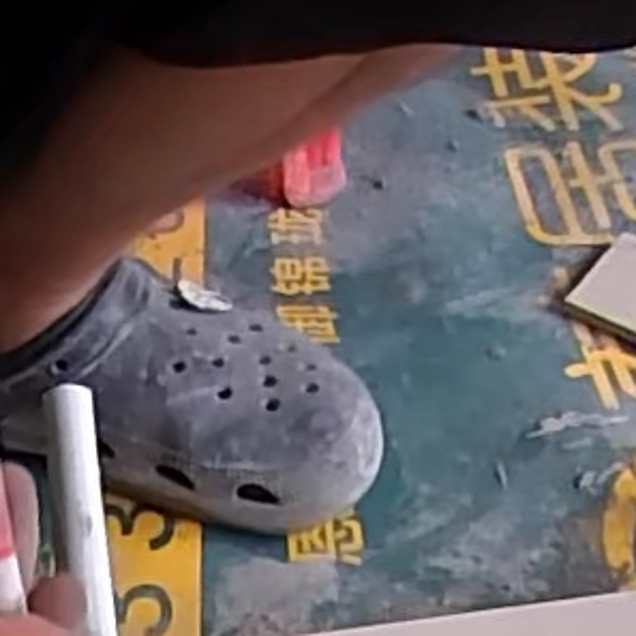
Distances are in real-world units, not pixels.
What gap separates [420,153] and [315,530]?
12.22 inches

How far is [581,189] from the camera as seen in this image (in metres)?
0.755

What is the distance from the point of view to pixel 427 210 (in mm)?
729

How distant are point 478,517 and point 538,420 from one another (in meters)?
0.071

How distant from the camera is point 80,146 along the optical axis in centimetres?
38.4

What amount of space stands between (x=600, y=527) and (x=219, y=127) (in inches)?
11.24

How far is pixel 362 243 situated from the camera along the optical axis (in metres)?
0.702

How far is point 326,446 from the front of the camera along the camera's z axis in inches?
20.66

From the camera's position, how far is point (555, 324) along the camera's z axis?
0.657m

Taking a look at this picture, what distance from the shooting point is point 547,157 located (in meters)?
0.780

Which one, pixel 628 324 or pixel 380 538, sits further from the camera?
pixel 628 324

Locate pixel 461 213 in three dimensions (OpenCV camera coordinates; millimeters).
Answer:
(85, -63, 728)

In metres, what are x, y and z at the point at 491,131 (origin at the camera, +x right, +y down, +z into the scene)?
(0.112, -0.121, 0.791)

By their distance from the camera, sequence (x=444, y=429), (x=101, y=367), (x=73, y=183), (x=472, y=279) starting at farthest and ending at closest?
1. (x=472, y=279)
2. (x=444, y=429)
3. (x=101, y=367)
4. (x=73, y=183)

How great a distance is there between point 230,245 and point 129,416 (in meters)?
0.192

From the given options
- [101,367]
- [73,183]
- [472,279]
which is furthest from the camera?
[472,279]

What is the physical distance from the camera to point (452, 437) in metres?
0.589

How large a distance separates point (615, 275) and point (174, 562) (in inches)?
11.88

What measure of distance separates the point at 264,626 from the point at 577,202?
1.179 ft

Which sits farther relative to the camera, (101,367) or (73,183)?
(101,367)

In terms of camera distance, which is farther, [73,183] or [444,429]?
[444,429]

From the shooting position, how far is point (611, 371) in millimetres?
629

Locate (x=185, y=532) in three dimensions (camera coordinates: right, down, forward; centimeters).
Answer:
(-5.9, 9.6, 53.9)
